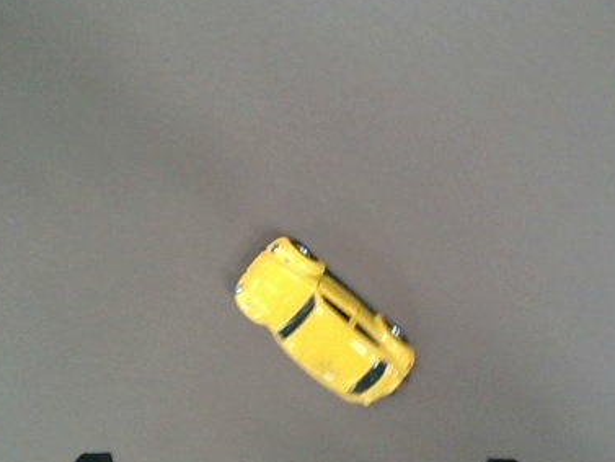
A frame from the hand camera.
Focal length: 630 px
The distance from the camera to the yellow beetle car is 32.7cm.
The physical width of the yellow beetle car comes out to 4.7cm.
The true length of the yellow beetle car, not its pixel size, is 10.4cm.
